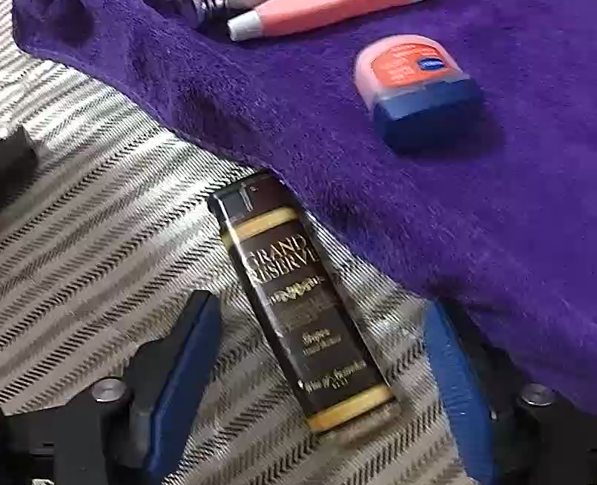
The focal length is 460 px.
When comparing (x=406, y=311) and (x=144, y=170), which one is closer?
(x=406, y=311)

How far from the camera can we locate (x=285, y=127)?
0.357ft

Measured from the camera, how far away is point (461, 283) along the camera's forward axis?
3.87 inches

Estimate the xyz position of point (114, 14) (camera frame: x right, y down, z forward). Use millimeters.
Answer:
(-65, -77, 134)

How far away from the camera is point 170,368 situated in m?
0.09

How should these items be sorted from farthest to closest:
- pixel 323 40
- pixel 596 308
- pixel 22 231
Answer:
pixel 323 40
pixel 22 231
pixel 596 308

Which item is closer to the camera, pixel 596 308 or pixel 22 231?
pixel 596 308

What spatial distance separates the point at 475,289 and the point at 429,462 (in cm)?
5.1

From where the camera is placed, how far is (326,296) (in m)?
0.12

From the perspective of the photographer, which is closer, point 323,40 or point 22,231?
point 22,231

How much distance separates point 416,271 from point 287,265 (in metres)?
0.03

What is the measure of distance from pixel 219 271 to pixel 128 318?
0.03 meters

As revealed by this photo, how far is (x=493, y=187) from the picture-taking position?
0.443ft

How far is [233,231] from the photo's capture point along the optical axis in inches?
5.06

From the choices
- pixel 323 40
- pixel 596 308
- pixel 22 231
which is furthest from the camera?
pixel 323 40

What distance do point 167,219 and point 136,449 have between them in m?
0.08

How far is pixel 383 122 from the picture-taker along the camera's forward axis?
5.15 inches

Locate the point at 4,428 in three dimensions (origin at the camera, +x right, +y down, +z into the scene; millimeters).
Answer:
(-56, 37, 68)

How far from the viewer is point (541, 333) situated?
0.294ft

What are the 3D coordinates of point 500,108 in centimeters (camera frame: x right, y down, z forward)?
(7.3, -4.7, 14.7)

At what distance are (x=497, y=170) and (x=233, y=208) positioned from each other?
0.09 metres

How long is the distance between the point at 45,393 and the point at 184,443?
2.53 inches

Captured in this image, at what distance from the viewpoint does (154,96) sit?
14.2 cm
